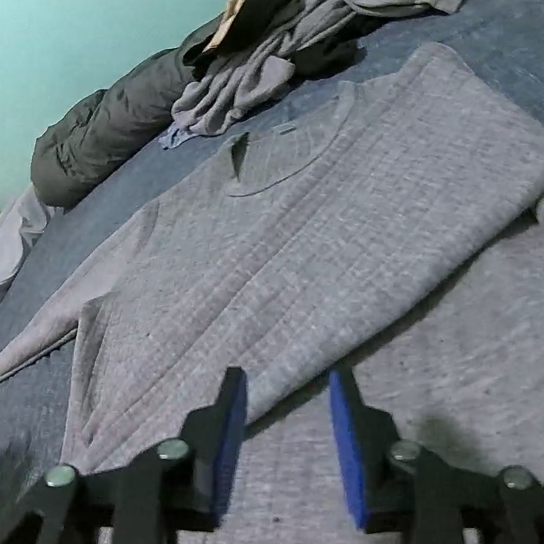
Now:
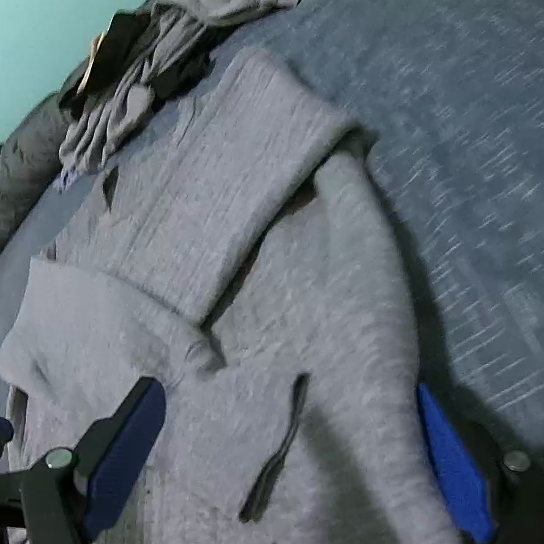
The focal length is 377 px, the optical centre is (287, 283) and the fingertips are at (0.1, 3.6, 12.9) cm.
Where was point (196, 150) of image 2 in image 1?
[370, 136]
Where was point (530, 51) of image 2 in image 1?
out of view
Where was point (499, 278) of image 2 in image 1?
out of view
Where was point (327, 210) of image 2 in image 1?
out of view
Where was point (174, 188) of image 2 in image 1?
[342, 172]
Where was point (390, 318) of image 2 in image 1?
out of view
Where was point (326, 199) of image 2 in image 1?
out of view
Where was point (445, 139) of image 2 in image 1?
out of view
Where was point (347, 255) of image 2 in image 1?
out of view
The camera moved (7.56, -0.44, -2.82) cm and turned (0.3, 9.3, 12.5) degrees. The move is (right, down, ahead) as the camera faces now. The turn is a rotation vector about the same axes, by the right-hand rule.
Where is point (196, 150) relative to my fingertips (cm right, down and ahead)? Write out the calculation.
Match in image 1: (370, 136)
Lens distortion: too large to triangulate
Depth by eye: about 31.7 cm
Right of the camera: about -8.2 cm
Down from the camera: about -12.1 cm
From the fingertips = (right, down, depth) - fingertips = (-8.2, -12.1, 31.7) - (0.1, 3.6, 12.9) = (-8.3, -15.7, 18.8) cm
Is that point where the fingertips would close? no
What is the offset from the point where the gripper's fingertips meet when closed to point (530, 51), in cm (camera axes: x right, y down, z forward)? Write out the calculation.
Match in image 1: out of view, so can't triangulate
Depth by eye: about 16.8 cm
Right of the camera: about 15.6 cm
Down from the camera: about -14.9 cm
From the fingertips = (right, down, depth) - fingertips = (15.6, -14.9, 16.8) - (0.1, 3.6, 12.9) = (15.5, -18.5, 3.9) cm
Is that point where the fingertips would close? no
